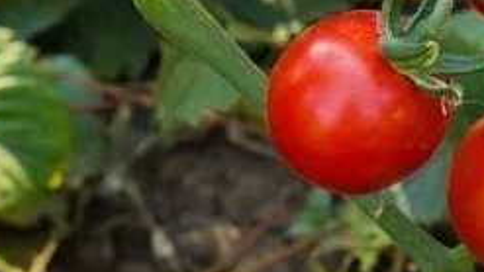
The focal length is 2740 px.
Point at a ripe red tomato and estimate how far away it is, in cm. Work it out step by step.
Position in the image: (349, 108)
Opposite edges: (294, 40), (406, 175)
Apparent span = √((406 - 294)² + (175 - 40)²) = 175 px
Real span ≈ 3.0 cm
Distance = focal length · real span / apparent span = 2740 · 3.0 / 175 = 47.0 cm
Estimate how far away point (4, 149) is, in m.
0.707
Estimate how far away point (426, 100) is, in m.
0.467
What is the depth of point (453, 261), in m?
0.503
